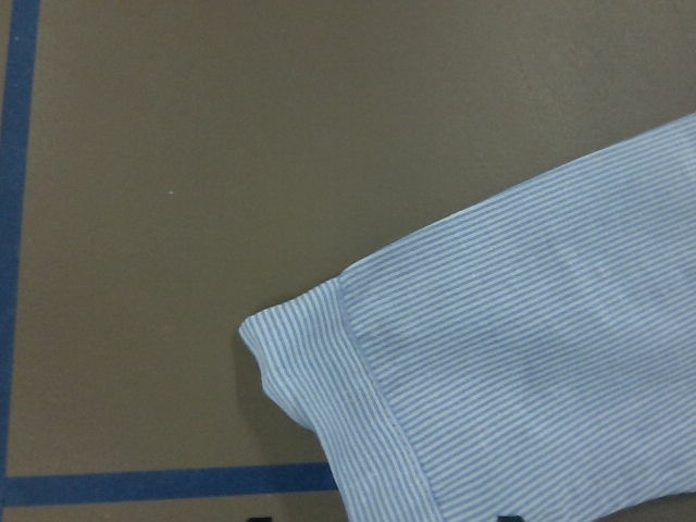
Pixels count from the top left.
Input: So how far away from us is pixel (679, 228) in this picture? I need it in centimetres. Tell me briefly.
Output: The camera is 21.8 centimeters from pixel (679, 228).
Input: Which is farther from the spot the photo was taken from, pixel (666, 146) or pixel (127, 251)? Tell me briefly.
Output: Pixel (666, 146) is farther.
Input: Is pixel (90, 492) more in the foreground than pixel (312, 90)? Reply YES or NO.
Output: YES
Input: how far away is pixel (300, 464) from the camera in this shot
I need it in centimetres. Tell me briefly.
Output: Looks like 18.8 centimeters.
